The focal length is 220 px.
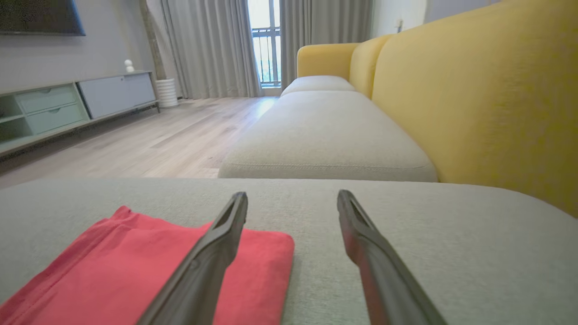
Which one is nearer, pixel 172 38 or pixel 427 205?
pixel 427 205

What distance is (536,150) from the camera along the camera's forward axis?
0.402 m

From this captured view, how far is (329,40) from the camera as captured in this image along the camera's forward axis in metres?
3.058

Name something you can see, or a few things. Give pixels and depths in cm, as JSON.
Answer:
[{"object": "garment", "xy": [135, 270], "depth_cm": 18.0}]

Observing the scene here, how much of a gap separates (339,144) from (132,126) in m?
2.442

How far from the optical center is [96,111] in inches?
76.01

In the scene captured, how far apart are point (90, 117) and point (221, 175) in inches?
83.08

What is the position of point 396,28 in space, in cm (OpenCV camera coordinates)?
(91.7, -130.4, 186.1)

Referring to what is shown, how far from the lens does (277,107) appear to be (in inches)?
40.45

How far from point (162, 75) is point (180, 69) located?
65.6cm

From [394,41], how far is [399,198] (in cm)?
110.4

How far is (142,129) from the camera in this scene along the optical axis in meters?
2.128

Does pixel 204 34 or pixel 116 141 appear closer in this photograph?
pixel 116 141

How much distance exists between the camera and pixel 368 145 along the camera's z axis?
57.0 cm

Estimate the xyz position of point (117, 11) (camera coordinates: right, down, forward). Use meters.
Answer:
(-1.977, -1.945, 2.426)

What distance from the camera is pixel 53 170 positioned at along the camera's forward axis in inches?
54.78

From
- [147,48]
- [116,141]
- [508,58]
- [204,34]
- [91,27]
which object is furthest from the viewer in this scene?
[204,34]

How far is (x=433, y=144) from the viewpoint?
0.586 m
